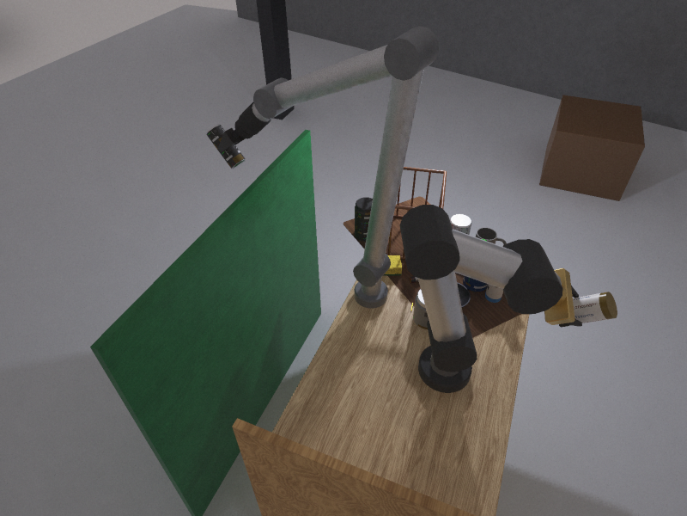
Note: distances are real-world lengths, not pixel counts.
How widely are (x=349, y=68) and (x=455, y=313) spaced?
1.954ft

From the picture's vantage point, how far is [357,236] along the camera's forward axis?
169.1 cm

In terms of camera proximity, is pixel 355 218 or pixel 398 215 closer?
pixel 355 218

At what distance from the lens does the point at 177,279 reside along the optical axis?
1.185m

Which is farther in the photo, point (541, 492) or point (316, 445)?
point (541, 492)

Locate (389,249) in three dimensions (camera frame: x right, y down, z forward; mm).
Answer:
(155, -28, 1604)

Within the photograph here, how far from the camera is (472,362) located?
1.172 metres

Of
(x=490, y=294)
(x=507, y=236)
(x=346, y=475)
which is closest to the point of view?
(x=346, y=475)

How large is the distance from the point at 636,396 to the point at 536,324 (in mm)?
496

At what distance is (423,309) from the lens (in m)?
1.347

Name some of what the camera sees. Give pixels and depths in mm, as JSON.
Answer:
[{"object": "jar", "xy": [362, 218], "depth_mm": 1621}, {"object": "bottle", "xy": [595, 307], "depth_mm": 1080}, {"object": "can", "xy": [227, 153], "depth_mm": 1450}]

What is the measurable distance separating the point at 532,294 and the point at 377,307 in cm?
59.2

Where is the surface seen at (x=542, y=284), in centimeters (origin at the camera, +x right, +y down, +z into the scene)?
(38.7, 5.1, 92.3)

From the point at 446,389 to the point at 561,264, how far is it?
1.685 metres

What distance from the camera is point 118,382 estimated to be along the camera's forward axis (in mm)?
1076

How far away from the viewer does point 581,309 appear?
43.37 inches

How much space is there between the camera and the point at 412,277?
1.532 meters

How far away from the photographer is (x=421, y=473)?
43.01 inches
